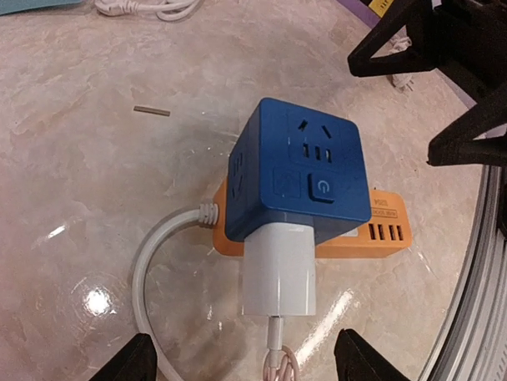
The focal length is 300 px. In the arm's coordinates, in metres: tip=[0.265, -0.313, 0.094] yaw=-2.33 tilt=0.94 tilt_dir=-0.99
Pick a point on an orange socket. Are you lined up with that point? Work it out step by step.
Orange socket: at (385, 234)
Spot straight below the gripper: (202, 341)
Error right in the picture ~ 0.132 m
Error up in the picture ~ 0.070 m
Picture right, in the arm's axes = (cos(yaw), sin(yaw)) = (cos(-2.33), sin(-2.33)) = (-0.688, -0.725)
Picture up, in the arm's axes = (-sin(yaw), cos(yaw)) = (0.725, -0.688)
Move = error right * picture right + error up * picture up = 0.132 * (-0.688, -0.725) + 0.070 * (0.725, -0.688) = (-0.040, -0.144) m
Goal = tip + move = (0.265, -0.313) + (-0.040, -0.144) = (0.225, -0.457) m
Length of the move = sqrt((-0.040)**2 + (-0.144)**2) = 0.149 m
Lined up (within 0.02 m)? 0.149 >= 0.02, so no
